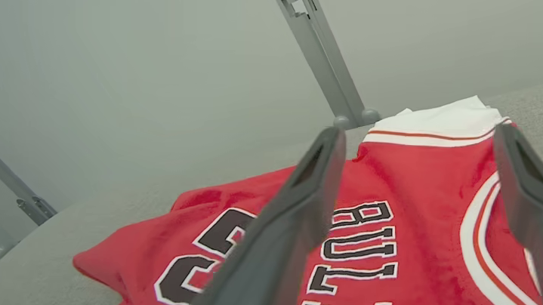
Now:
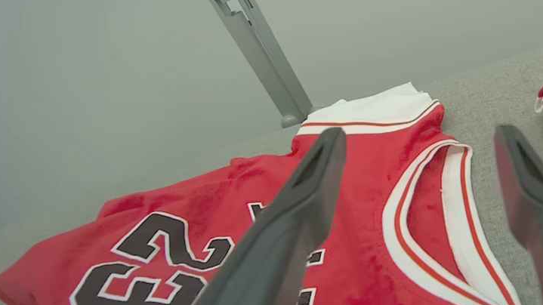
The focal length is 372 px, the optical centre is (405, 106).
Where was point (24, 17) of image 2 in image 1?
[104, 8]
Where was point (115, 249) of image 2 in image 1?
[196, 242]
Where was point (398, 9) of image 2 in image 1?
[458, 18]
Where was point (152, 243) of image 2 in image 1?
[230, 239]
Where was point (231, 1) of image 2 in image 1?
[296, 3]
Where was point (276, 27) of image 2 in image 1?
[336, 30]
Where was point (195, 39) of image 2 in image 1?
[259, 37]
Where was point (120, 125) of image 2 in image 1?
[182, 114]
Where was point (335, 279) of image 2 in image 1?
[411, 296]
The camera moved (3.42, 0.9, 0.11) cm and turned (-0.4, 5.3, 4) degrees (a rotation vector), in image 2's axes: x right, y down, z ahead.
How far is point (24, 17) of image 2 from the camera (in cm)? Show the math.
Same point in image 1: (104, 8)
Lens distortion: too large to triangulate
Depth: about 66.9 cm
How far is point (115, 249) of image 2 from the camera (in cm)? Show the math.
Same point in image 1: (196, 242)
Lens distortion: too large to triangulate
Depth: about 26.0 cm
